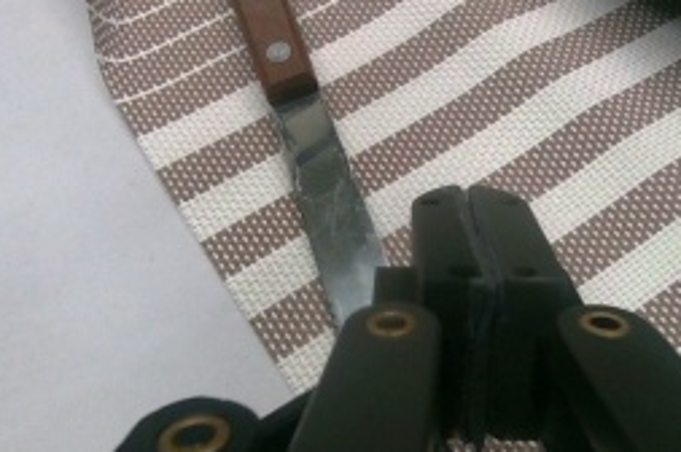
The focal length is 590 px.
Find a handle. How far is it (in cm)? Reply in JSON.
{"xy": [267, 25], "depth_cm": 14.6}
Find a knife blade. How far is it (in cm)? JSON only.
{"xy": [343, 240], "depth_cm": 12.8}
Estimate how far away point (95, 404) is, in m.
0.119
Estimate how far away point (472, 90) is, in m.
0.147
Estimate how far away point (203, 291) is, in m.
0.128
